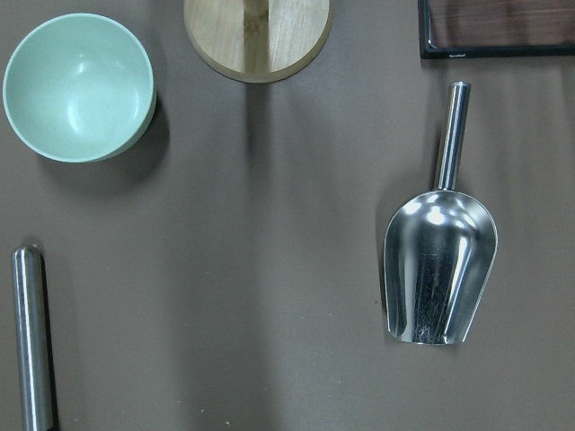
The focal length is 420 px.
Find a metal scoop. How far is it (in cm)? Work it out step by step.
Position in the image: (440, 247)
Endpoints: (407, 202), (496, 232)
Span in the image = sqrt((496 - 407)**2 + (232 - 202)**2) = 94 px
Physical span ~ 8.0 cm
Depth = focal length * physical span / span in the image = 420 * 8.0 / 94 = 35.7 cm
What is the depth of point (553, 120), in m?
0.403
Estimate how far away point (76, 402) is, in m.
0.399
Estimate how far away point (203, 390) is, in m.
0.396
